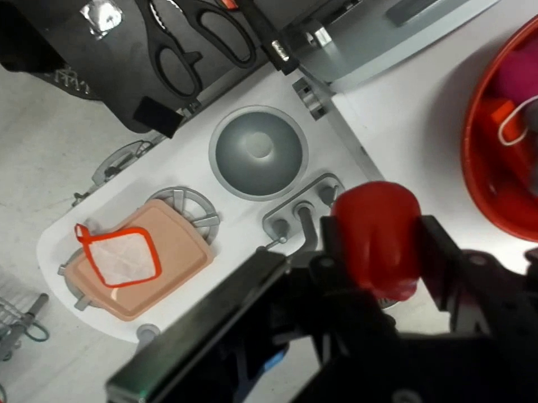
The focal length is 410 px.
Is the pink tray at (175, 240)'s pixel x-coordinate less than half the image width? yes
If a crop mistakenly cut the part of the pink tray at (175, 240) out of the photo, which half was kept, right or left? right
